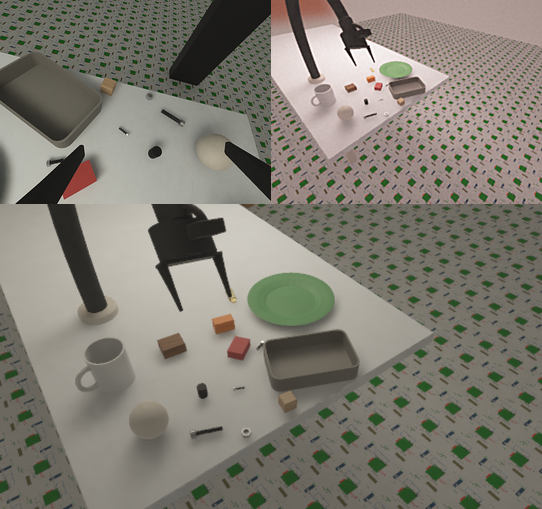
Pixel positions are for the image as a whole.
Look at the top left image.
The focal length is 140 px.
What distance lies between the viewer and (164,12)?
2332 mm

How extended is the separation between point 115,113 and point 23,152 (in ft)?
0.547

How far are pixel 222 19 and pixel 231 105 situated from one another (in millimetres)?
1015

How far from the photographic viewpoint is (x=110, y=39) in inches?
68.64

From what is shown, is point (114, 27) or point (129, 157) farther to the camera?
point (114, 27)

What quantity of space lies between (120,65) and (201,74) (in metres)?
0.876

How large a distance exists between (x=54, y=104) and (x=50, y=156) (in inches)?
3.77

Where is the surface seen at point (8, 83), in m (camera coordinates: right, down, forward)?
(-0.246, -0.035, 0.278)

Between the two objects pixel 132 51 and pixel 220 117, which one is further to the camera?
pixel 132 51

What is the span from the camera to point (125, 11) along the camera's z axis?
6.859 feet

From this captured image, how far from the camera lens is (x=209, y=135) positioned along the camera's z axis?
26.9 centimetres

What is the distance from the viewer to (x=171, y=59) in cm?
181.2

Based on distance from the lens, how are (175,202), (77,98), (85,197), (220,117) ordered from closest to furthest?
(85,197), (175,202), (77,98), (220,117)

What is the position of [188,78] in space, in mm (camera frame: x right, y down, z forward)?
(595, -259, 1603)

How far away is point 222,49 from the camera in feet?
4.049

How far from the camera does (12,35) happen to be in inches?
56.89

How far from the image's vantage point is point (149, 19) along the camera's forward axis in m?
2.125
